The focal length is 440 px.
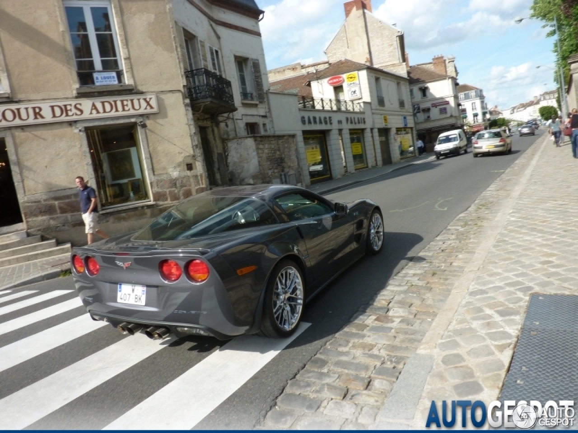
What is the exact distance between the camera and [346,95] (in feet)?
112

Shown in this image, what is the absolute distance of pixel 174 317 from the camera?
3248 mm

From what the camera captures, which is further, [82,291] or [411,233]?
[411,233]

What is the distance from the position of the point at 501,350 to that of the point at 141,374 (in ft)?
8.68

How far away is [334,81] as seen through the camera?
112ft

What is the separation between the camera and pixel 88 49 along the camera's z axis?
490 inches

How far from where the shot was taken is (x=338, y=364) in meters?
3.21

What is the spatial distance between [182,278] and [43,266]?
7362 mm

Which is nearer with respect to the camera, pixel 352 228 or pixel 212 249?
pixel 212 249

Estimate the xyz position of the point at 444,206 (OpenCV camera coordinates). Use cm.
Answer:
(347, -22, 977)

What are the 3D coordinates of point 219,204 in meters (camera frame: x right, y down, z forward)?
(-0.68, -0.12, 4.27)

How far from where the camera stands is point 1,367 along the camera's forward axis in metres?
3.82

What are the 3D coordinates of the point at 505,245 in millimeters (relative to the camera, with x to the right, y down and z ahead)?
(2766, 373, 5594)

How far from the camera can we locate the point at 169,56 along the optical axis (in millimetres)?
13297

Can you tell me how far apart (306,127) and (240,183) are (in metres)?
8.26

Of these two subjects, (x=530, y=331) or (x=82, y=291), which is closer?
(x=530, y=331)

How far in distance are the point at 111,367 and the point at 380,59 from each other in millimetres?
44906

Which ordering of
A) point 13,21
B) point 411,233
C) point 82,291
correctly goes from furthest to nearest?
point 13,21
point 411,233
point 82,291

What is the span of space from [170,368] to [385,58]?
44754 mm

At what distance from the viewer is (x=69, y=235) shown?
1187 centimetres

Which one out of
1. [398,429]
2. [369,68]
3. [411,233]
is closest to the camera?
[398,429]

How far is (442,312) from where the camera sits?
380 centimetres

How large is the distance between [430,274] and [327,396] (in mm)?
2691
